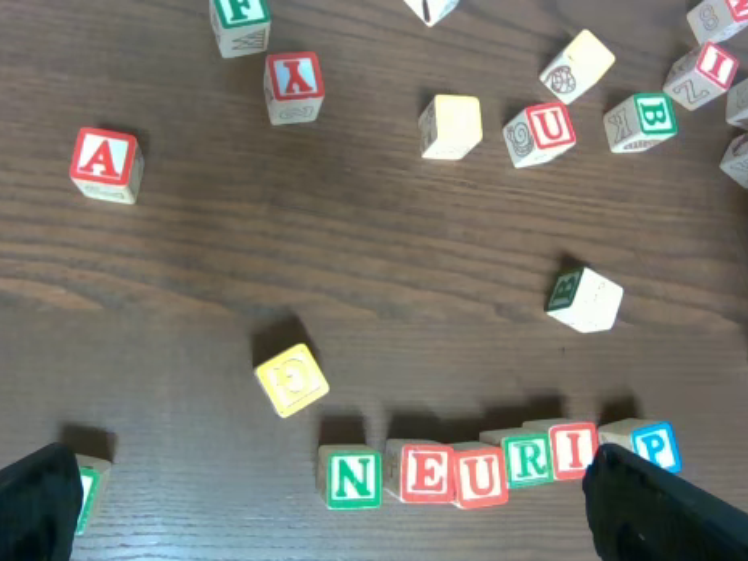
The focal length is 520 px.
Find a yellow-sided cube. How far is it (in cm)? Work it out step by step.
Location: (290, 378)
Edge pixels: (268, 394), (317, 366)
Size in the image = sqrt((317 - 268)**2 + (394 - 366)**2) = 56 px
True size ~ 3.0 cm
Depth = focal length * true size / size in the image = 520 * 3.0 / 56 = 27.9 cm
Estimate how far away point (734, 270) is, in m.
0.38
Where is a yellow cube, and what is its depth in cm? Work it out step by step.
Location: (576, 69)
Edge pixels: (562, 52), (593, 84)
Size in the image = sqrt((593 - 562)**2 + (84 - 52)**2) = 45 px
True size ~ 3.1 cm
Depth = focal length * true size / size in the image = 520 * 3.1 / 45 = 35.8 cm
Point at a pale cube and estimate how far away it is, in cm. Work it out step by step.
Location: (587, 296)
Edge pixels: (573, 326), (599, 275)
Size in the image = sqrt((599 - 573)**2 + (326 - 275)**2) = 57 px
True size ~ 3.6 cm
Depth = focal length * true size / size in the image = 520 * 3.6 / 57 = 32.8 cm
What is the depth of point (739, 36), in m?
0.42
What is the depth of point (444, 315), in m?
0.33
